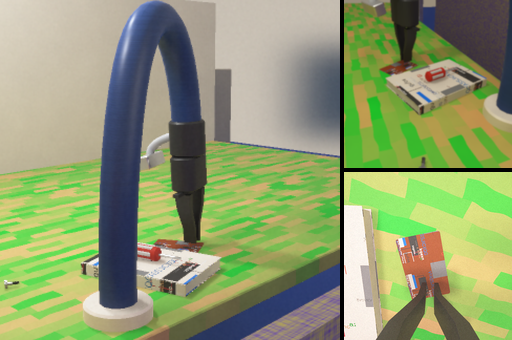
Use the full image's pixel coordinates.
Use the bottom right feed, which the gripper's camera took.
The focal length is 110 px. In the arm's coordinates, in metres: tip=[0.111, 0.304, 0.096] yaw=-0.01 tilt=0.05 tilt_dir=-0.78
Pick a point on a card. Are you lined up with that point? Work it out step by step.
Card: at (423, 262)
Going straight down, the gripper lands at: (429, 286)
Error right in the picture ~ -0.008 m
Error up in the picture ~ 0.034 m
Picture right, in the arm's axes = (cos(yaw), sin(yaw)) = (cos(-0.01), sin(-0.01)) = (1.000, -0.010)
Picture up, in the arm's axes = (-sin(yaw), cos(yaw)) = (0.010, 1.000)
Move = error right * picture right + error up * picture up = -0.008 * (1.000, -0.010) + 0.034 * (0.010, 1.000) = (-0.008, 0.034) m
Goal = tip + move = (0.111, 0.304) + (-0.008, 0.034) = (0.103, 0.338) m
Distance to move = sqrt((-0.008)**2 + 0.034**2) = 0.035 m
Lined up (within 0.02 m)? 0.035 >= 0.02, so no
